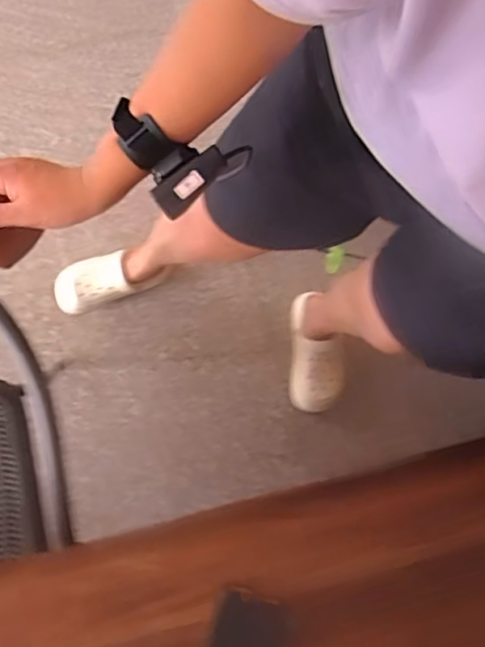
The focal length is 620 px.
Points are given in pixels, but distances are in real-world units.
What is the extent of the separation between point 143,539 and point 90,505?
2.243 ft

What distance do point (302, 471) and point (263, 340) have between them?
11.25 inches

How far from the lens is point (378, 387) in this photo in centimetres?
141.8

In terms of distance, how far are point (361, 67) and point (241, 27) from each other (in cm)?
10.8

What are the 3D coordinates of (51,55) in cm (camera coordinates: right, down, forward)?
(-46.7, -65.7, 141.5)

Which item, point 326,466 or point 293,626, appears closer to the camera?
point 293,626

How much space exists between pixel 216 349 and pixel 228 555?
77.6 cm

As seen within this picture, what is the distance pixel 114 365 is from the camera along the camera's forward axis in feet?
4.307

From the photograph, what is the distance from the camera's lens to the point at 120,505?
1.262m

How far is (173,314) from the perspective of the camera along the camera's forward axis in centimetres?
135.9

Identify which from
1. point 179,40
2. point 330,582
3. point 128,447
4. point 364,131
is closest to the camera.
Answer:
point 179,40

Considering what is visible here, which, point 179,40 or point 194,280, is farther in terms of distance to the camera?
point 194,280

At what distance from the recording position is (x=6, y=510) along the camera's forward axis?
0.865 metres

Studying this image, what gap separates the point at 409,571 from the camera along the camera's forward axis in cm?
64.1

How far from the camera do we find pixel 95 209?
524mm

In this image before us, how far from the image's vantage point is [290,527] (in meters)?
0.621

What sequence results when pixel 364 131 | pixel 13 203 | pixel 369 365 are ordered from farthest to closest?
pixel 369 365, pixel 364 131, pixel 13 203

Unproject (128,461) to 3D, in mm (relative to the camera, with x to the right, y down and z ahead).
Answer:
(-238, 280, 1280)

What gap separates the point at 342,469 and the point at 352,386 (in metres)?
0.176

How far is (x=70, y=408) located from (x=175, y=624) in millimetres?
756

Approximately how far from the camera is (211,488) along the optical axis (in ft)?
4.326

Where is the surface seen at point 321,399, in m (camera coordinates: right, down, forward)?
(0.160, 0.156, 1.344)

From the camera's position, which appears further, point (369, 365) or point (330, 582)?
point (369, 365)
